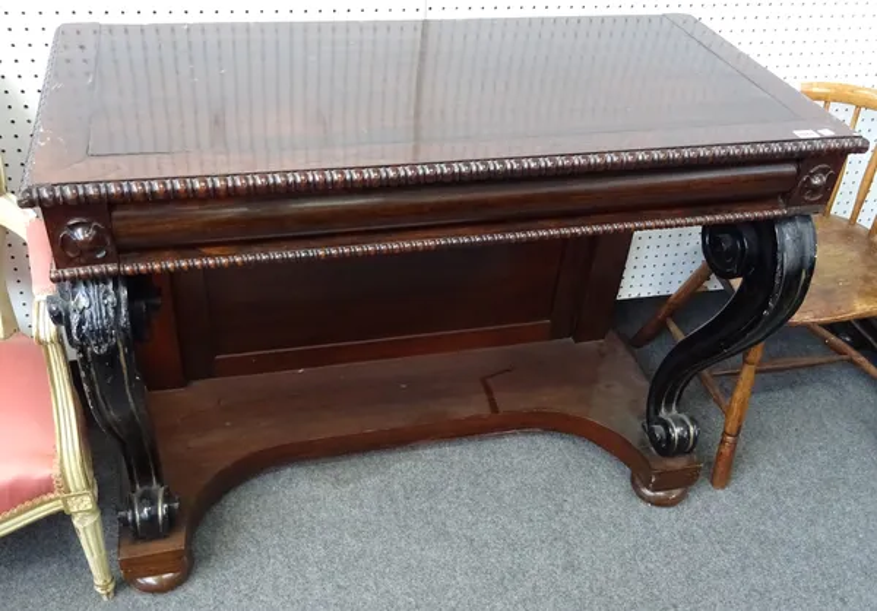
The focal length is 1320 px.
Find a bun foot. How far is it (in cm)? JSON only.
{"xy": [160, 579], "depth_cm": 216.0}
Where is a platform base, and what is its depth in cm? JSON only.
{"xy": [390, 418], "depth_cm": 241.3}
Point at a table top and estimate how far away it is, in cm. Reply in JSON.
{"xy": [402, 103], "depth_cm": 188.8}
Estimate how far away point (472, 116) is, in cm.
187.3
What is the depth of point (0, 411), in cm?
194.4
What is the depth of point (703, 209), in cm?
192.0
